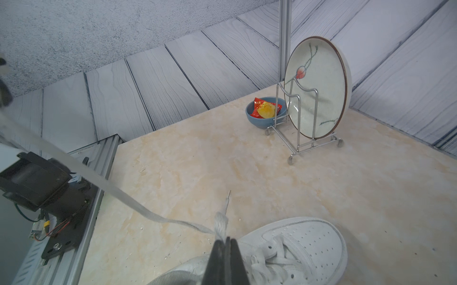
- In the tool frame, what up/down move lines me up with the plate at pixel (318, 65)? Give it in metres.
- Up: 0.089m.
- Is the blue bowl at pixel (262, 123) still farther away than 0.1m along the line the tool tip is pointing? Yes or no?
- Yes.
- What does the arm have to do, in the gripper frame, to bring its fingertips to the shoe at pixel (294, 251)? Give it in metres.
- Right: 0.080m, down: 0.094m, forward: 0.057m.
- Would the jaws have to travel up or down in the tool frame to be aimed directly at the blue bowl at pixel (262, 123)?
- Down.
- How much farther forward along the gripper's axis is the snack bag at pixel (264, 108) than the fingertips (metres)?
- 0.386m.
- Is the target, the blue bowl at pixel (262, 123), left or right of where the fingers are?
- Right.
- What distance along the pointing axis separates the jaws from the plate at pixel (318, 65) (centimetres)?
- 26.3cm.
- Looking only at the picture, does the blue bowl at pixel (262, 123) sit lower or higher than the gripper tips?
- Higher.
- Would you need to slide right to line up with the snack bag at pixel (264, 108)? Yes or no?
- Yes.
